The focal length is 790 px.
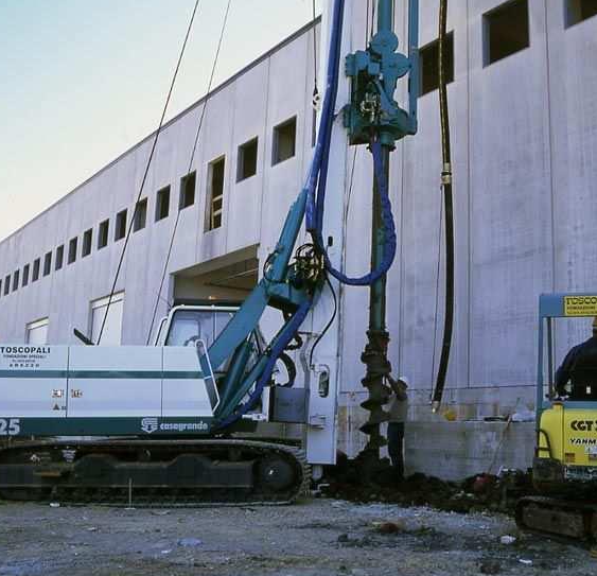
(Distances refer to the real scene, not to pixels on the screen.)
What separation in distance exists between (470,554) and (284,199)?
41.0ft

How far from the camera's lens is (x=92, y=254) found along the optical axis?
28.4 m

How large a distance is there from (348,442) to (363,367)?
144cm

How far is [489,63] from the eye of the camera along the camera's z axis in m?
13.5

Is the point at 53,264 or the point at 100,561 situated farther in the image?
the point at 53,264

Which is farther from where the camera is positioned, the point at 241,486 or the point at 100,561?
the point at 241,486

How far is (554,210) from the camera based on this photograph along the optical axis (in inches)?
460

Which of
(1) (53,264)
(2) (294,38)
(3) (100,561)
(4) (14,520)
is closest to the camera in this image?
(3) (100,561)

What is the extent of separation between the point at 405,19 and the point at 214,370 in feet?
29.1

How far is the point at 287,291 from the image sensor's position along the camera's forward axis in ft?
33.2

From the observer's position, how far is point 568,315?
22.7 ft

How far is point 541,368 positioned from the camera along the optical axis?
710cm

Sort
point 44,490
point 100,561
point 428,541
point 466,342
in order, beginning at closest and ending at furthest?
point 100,561 → point 428,541 → point 44,490 → point 466,342

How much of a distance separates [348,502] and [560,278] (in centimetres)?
456

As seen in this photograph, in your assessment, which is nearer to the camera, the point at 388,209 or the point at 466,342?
the point at 388,209

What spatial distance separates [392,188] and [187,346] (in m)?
6.60

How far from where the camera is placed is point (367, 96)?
1054 cm

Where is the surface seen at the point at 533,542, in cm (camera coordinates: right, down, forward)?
(198, 214, 662)

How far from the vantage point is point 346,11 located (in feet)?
35.7

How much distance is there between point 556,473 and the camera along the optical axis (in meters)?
6.44

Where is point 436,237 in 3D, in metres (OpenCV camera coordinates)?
(2.38, -0.88, 13.60)

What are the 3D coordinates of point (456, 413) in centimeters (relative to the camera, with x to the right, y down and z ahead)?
(252, 200, 1256)

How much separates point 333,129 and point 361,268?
532cm
